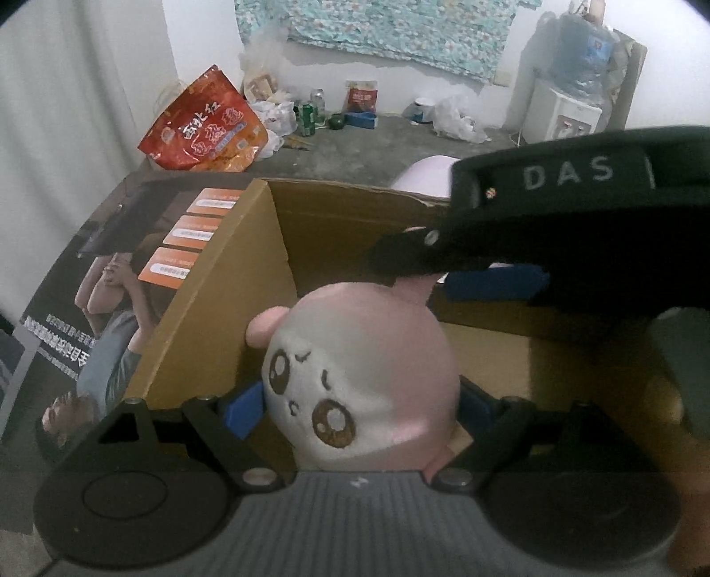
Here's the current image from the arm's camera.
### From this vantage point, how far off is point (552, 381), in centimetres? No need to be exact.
about 23 centimetres

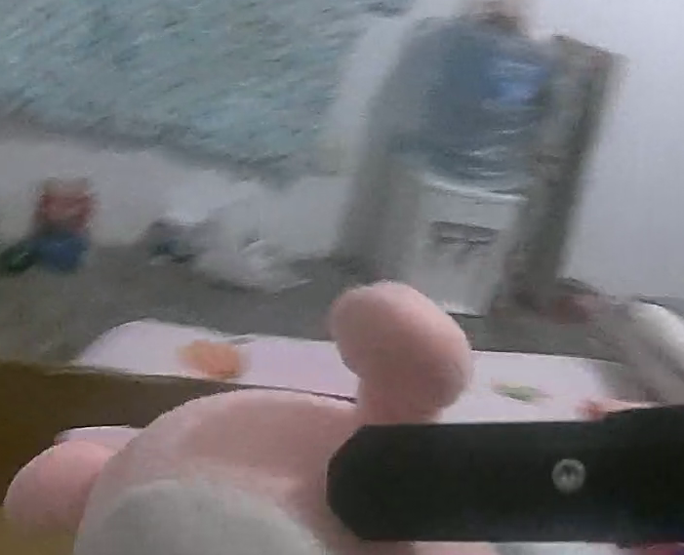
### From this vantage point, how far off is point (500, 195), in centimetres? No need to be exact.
about 179 centimetres

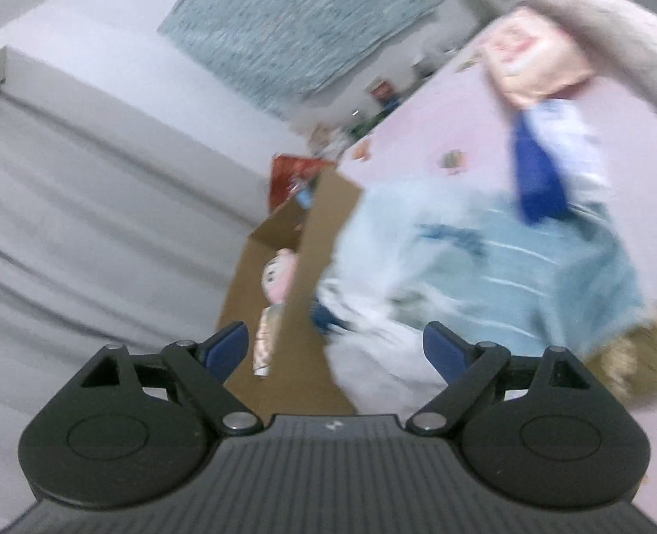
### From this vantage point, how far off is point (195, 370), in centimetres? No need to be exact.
about 8 centimetres

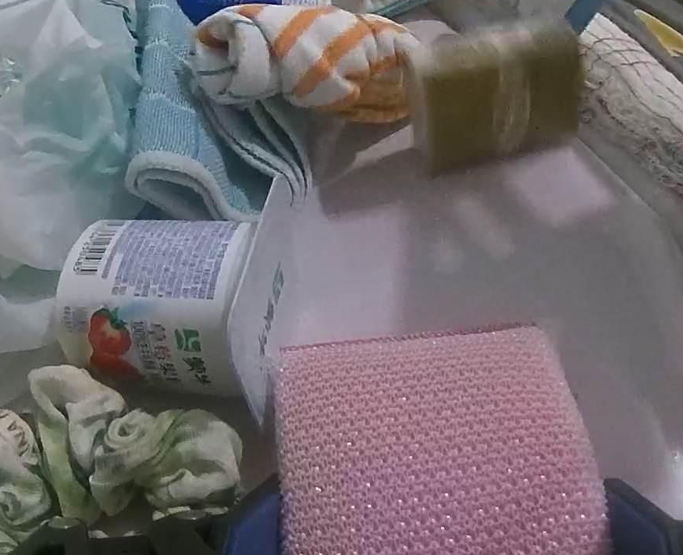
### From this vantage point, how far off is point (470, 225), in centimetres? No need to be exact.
about 24 centimetres

